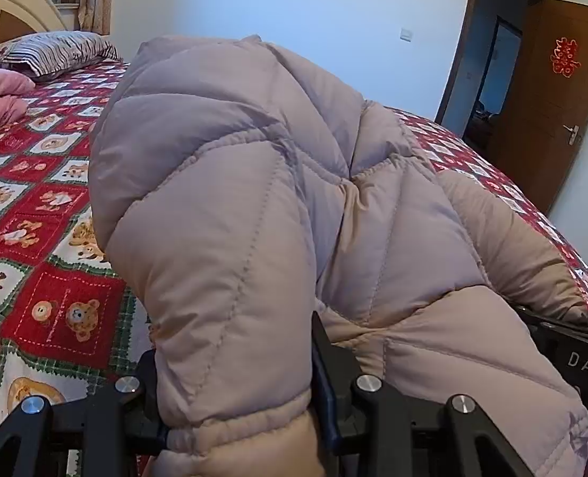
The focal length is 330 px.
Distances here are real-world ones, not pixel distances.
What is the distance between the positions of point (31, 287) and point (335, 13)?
89.88 inches

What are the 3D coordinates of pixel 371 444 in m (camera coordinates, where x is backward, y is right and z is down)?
(-0.059, 0.018, 0.044)

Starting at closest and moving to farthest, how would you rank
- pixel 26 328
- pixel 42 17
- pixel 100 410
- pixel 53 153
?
pixel 100 410 < pixel 26 328 < pixel 53 153 < pixel 42 17

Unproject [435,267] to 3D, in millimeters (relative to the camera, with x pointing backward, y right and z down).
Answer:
(-137, 64, 13)

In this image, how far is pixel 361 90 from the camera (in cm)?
216.0

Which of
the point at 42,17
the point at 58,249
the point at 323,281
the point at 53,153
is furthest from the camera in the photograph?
the point at 42,17

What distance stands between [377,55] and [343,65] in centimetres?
26.6

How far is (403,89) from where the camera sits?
217.3cm

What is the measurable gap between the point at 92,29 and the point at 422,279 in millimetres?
2061

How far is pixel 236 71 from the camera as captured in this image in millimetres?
122

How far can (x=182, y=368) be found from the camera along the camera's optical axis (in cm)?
7.4

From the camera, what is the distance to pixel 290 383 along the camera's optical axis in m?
0.080

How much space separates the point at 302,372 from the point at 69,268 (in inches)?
10.32

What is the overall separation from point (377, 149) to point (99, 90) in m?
0.900

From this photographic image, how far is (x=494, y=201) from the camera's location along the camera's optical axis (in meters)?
0.192

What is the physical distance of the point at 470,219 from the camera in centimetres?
18.6

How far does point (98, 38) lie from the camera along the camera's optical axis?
1013mm

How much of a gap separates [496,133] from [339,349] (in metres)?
3.287

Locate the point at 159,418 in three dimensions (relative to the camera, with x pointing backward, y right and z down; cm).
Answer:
(-6.8, -3.2, 4.6)

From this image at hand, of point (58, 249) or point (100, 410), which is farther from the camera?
point (58, 249)

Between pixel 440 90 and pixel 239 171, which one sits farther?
pixel 440 90

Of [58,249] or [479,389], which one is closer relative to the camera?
[479,389]

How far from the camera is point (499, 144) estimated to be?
2.530 metres
